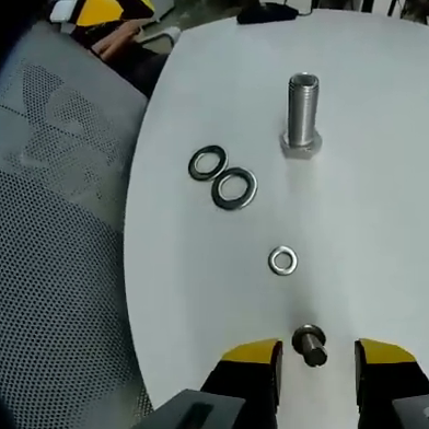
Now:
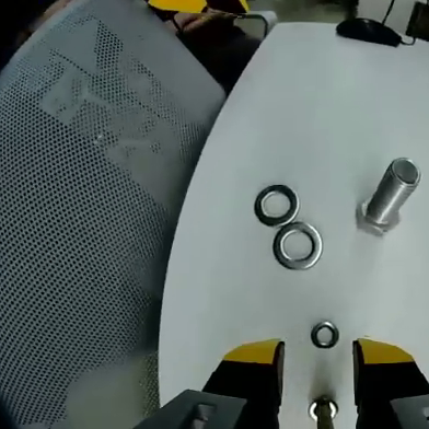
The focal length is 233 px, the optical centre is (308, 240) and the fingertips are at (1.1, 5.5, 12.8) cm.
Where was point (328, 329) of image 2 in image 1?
[284, 254]
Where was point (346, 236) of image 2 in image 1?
[276, 168]
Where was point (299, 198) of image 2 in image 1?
[226, 151]
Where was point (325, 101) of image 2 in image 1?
[235, 74]
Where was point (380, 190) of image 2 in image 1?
[291, 111]
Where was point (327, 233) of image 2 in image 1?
[259, 171]
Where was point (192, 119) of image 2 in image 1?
[121, 131]
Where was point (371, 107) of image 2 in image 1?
[278, 68]
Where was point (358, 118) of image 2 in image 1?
[267, 79]
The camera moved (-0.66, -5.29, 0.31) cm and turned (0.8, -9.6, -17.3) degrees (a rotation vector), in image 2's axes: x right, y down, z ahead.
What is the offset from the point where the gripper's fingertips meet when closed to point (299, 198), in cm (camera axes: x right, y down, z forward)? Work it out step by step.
In image 1: (226, 151)
Lens distortion: too large to triangulate
Depth ≈ 18.5 cm
Right of the camera = (x − centre x) × depth / focal length = (299 − 308) × 18.5 / 233 = -0.7 cm
Down from the camera = (y − centre y) × depth / focal length = (198 − 240) × 18.5 / 233 = -3.3 cm
Offset = (right, down, depth) − fingertips = (-0.7, -3.3, 18.5) − (1.1, 5.5, 12.8) = (-1.8, -8.8, 5.7) cm
Would the fingertips close on that exact spot? no
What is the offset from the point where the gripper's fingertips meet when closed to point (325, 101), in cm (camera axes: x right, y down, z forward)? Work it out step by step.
In image 1: (235, 74)
Lens distortion: too large to triangulate
Depth ≈ 22.1 cm
Right of the camera ≈ 1.9 cm
Down from the camera ≈ -15.2 cm
Offset = (right, down, depth) − fingertips = (1.9, -15.2, 22.1) − (1.1, 5.5, 12.8) = (0.8, -20.7, 9.3) cm
Would the fingertips close on that exact spot? no
